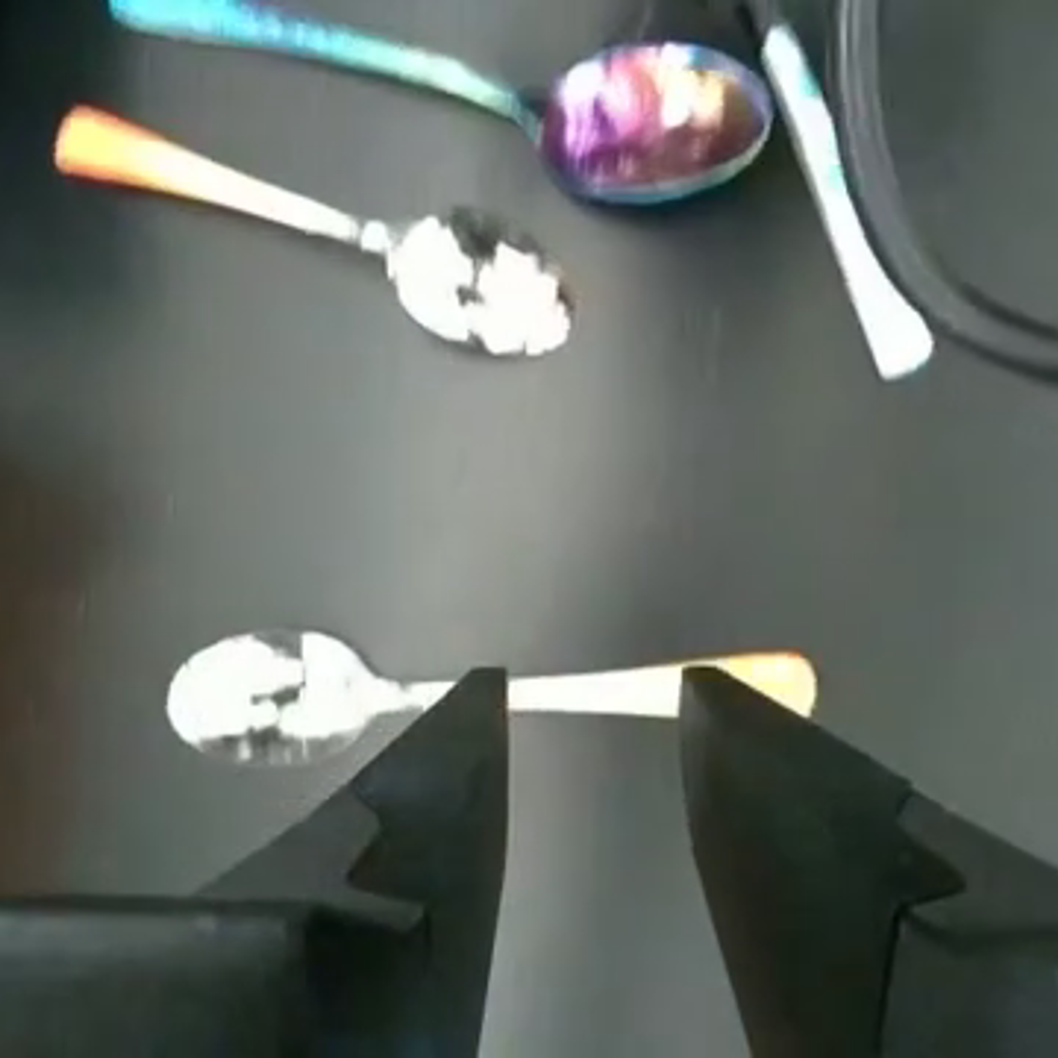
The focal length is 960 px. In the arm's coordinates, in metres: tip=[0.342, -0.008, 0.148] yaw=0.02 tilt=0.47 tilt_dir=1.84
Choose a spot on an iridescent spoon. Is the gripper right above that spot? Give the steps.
Iridescent spoon: at (648, 127)
Going straight down, the gripper lands at: (612, 666)
Error right in the picture ≈ 0.012 m
Error up in the picture ≈ 0.138 m
Picture right, in the arm's axes = (cos(yaw), sin(yaw)) = (cos(0.02), sin(0.02)) = (1.000, 0.020)
Picture up, in the arm's axes = (-sin(yaw), cos(yaw)) = (-0.020, 1.000)
Move = error right × picture right + error up × picture up = 0.012 × (1.000, 0.020) + 0.138 × (-0.020, 1.000) = (0.009, 0.138) m
New position = tip + move = (0.342, -0.008) + (0.009, 0.138) = (0.351, 0.130) m
Length of the move = √(0.009² + 0.138²) = 0.138 m
Lined up (within 0.02 m)? 0.138 ≥ 0.02, so no
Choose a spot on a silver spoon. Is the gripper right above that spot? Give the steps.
Silver spoon: at (483, 295)
Going straight down, the gripper lands at: (612, 666)
Error right in the picture ≈ -0.034 m
Error up in the picture ≈ 0.103 m
Picture right, in the arm's axes = (cos(yaw), sin(yaw)) = (cos(0.02), sin(0.02)) = (1.000, 0.020)
Picture up, in the arm's axes = (-sin(yaw), cos(yaw)) = (-0.020, 1.000)
Move = error right × picture right + error up × picture up = -0.034 × (1.000, 0.020) + 0.103 × (-0.020, 1.000) = (-0.036, 0.102) m
New position = tip + move = (0.342, -0.008) + (-0.036, 0.102) = (0.306, 0.094) m
Length of the move = √((-0.036)² + 0.102²) = 0.108 m
Lined up (within 0.02 m)? 0.108 ≥ 0.02, so no
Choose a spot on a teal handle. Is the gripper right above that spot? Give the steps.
Teal handle: at (407, 60)
Going straight down, the gripper lands at: (612, 666)
Error right in the picture ≈ -0.056 m
Error up in the picture ≈ 0.177 m
Picture right, in the arm's axes = (cos(yaw), sin(yaw)) = (cos(0.02), sin(0.02)) = (1.000, 0.020)
Picture up, in the arm's axes = (-sin(yaw), cos(yaw)) = (-0.020, 1.000)
Move = error right × picture right + error up × picture up = -0.056 × (1.000, 0.020) + 0.177 × (-0.020, 1.000) = (-0.060, 0.176) m
New position = tip + move = (0.342, -0.008) + (-0.060, 0.176) = (0.282, 0.168) m
Length of the move = √((-0.060)² + 0.176²) = 0.186 m
Lined up (within 0.02 m)? 0.186 ≥ 0.02, so no
